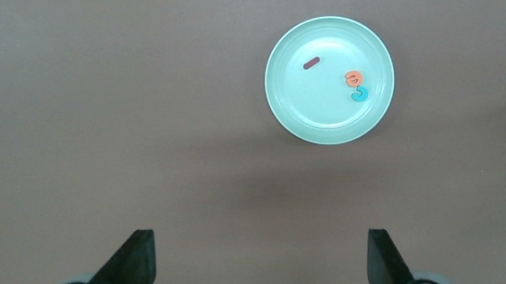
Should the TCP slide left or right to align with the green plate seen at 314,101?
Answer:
right
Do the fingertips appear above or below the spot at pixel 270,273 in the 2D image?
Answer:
above
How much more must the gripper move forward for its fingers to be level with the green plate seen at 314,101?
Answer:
41.5 centimeters
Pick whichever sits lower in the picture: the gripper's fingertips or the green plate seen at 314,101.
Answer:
the gripper's fingertips
